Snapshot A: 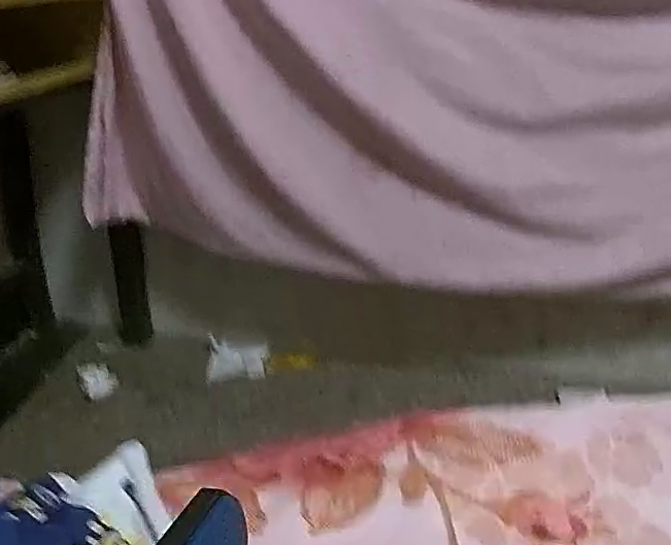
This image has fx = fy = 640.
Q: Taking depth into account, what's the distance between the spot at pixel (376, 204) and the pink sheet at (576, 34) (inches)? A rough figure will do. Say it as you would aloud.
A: sixteen inches
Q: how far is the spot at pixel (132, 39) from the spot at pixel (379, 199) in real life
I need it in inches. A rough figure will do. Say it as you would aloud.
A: nineteen inches
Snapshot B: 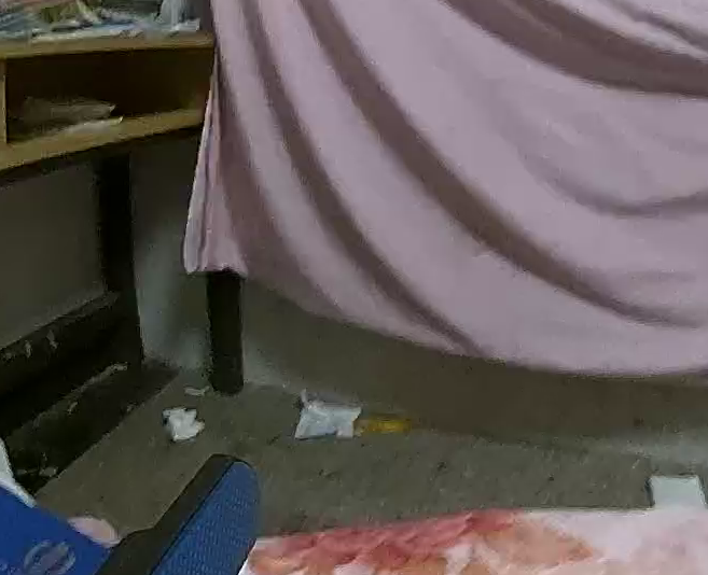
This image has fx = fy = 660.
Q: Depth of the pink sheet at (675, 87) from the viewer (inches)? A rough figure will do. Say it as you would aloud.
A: thirty-four inches
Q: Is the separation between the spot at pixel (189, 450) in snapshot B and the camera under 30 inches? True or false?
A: false
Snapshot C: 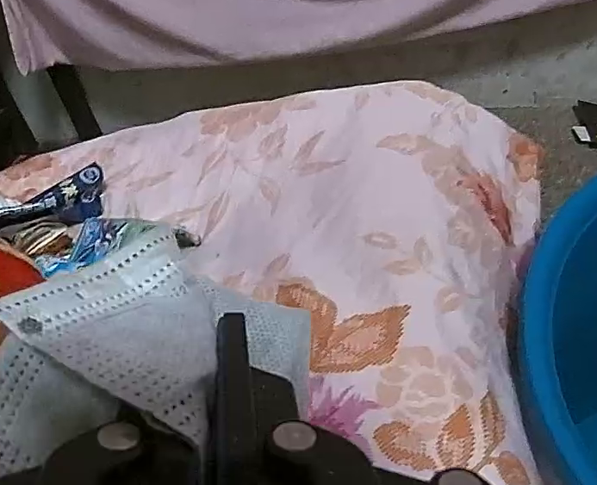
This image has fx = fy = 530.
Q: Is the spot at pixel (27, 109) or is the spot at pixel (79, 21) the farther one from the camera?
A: the spot at pixel (27, 109)
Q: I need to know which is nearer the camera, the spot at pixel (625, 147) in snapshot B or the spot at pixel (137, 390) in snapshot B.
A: the spot at pixel (625, 147) in snapshot B
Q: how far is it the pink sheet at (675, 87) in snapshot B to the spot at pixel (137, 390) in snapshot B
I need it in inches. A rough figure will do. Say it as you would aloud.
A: forty-six inches
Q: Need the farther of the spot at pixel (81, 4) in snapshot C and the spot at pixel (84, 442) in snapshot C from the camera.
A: the spot at pixel (81, 4) in snapshot C
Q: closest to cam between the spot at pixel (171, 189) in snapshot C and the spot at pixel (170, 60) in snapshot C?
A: the spot at pixel (171, 189) in snapshot C
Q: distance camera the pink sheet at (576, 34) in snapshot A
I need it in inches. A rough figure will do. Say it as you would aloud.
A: thirty-four inches
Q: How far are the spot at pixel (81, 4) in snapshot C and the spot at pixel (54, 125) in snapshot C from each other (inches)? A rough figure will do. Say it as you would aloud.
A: twenty-one inches
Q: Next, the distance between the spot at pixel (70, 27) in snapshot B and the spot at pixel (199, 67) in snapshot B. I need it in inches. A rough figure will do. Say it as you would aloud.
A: ten inches
